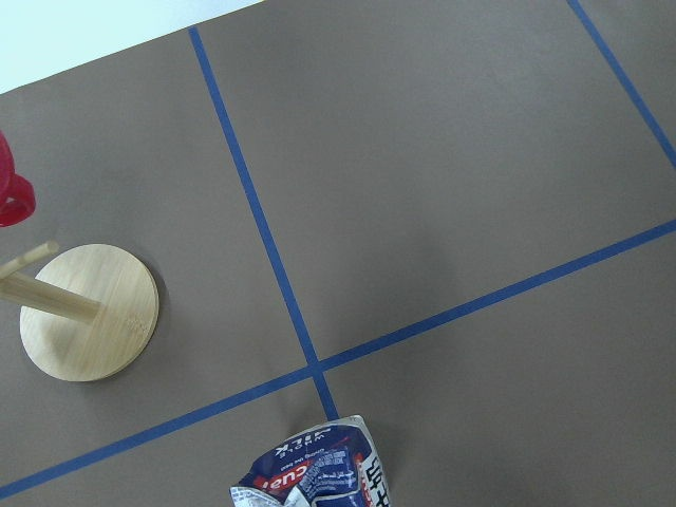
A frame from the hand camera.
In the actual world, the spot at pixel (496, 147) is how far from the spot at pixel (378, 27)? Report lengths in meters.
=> 0.184
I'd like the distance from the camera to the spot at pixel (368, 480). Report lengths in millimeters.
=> 284
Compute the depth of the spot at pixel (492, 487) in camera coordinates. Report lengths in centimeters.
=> 40.5
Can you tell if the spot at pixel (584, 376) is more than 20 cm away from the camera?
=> yes
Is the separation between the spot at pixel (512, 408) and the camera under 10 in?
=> no
